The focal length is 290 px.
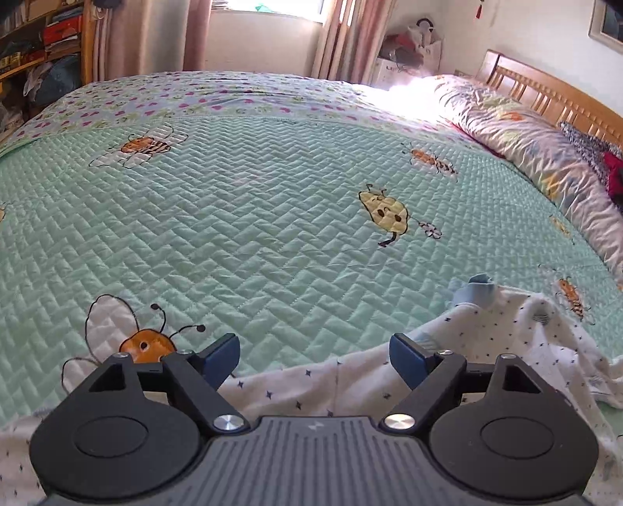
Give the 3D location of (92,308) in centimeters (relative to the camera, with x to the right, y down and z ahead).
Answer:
(-18.2, 3.2, 18.5)

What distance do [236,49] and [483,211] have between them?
2.009 m

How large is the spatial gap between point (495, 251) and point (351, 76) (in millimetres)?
2055

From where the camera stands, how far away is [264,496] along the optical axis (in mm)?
40

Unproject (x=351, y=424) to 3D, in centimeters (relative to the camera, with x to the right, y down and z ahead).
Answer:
(0.8, 3.6, 6.0)

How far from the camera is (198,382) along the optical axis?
0.078m

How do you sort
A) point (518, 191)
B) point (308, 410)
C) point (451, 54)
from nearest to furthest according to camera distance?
point (308, 410) < point (518, 191) < point (451, 54)

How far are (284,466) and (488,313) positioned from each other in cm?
27.7

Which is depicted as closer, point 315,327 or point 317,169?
point 315,327

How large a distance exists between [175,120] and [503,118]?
1.104 meters

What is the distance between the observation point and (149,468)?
40mm

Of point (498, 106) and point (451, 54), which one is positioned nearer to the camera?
point (498, 106)

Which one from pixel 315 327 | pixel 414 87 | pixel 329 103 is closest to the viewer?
pixel 315 327

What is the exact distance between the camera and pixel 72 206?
0.261 m

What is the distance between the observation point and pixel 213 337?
198mm

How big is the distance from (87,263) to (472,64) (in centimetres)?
227.8

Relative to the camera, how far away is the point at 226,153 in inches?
16.23

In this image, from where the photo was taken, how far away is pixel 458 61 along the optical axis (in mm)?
1535

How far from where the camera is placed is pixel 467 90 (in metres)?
1.016

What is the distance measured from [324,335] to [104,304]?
0.599 ft

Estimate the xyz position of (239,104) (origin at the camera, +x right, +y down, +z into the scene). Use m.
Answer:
(-0.193, -0.420, 0.638)

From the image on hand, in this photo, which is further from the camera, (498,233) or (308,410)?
(498,233)

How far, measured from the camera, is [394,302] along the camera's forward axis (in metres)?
0.260
